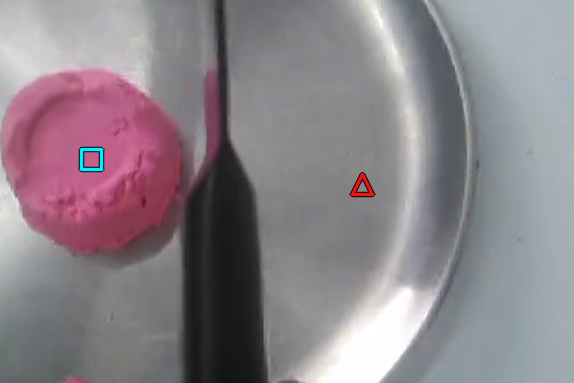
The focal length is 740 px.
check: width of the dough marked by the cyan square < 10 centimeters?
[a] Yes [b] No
[a]

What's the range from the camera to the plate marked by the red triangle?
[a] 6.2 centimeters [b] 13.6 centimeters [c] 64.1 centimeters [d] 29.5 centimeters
[d]

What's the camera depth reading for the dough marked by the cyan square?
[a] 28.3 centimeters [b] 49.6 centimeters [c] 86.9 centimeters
[a]

